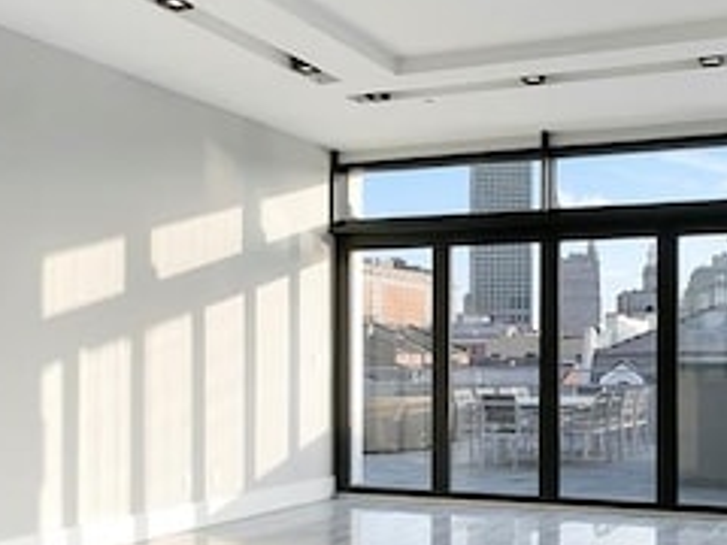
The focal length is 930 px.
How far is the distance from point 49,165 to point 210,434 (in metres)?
2.16

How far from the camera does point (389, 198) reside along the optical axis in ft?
27.1

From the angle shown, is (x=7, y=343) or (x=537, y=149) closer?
(x=7, y=343)

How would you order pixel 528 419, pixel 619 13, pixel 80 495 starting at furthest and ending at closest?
pixel 528 419, pixel 80 495, pixel 619 13

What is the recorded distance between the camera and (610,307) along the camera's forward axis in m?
7.09

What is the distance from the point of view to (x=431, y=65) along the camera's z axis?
6.07 m

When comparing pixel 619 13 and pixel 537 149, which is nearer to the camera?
pixel 619 13

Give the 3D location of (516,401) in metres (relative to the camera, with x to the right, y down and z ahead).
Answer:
(1.26, 1.06, 7.53)

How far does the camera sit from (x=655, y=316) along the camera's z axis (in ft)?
22.4

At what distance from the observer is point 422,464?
310 inches

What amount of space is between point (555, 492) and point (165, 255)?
11.0ft

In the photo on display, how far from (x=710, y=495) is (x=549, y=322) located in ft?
6.11

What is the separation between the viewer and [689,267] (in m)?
6.71

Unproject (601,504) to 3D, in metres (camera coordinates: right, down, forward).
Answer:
(1.83, 1.80, 6.91)

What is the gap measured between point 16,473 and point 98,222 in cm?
159

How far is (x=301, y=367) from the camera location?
7992 mm

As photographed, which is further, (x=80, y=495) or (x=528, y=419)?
(x=528, y=419)

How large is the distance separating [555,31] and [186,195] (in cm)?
292

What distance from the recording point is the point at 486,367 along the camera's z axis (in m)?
7.69

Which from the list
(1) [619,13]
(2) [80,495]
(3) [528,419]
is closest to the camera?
(1) [619,13]

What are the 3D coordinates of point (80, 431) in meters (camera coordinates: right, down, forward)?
(-1.64, 0.99, 6.17)

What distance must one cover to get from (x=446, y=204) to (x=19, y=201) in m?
3.24

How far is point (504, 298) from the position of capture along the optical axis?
25.0 feet
